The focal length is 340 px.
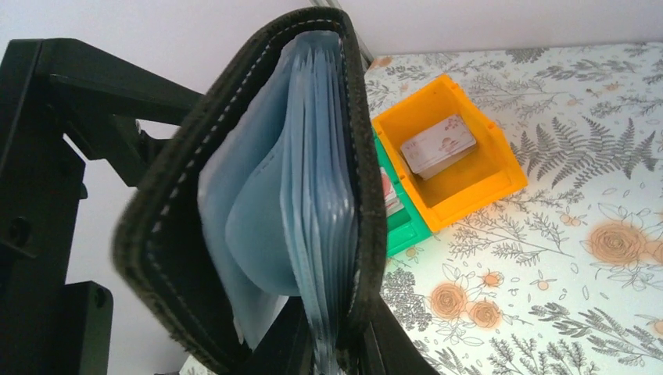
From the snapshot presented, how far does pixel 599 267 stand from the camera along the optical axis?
1.052 ft

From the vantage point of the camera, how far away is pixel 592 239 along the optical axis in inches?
13.18

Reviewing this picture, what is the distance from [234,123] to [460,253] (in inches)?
15.03

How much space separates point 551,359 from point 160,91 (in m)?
0.376

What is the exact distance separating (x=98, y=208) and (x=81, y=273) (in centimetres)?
9.7

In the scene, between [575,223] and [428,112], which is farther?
[428,112]

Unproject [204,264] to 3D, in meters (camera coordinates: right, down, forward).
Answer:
(-0.028, 0.016, 0.072)

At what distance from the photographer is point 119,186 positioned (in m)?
0.479

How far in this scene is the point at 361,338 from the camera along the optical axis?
0.064 m

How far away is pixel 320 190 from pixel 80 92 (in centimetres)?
9.5

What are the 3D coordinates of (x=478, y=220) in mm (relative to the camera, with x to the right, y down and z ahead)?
(178, 37, 410)

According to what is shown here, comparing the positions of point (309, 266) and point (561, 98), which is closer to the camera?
point (309, 266)

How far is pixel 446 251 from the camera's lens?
1.354 feet

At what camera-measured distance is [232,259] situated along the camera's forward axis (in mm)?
76

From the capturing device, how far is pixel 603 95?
400mm

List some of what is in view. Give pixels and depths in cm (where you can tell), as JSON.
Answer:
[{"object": "orange open-topped plastic bin", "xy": [469, 187]}, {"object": "green open-topped plastic bin", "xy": [399, 223]}, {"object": "card holder", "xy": [234, 234], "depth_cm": 7.2}, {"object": "small pale pinkish block", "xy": [438, 143], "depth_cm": 44.9}]

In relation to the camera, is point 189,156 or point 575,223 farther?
point 575,223

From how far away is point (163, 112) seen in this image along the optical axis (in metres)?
0.118
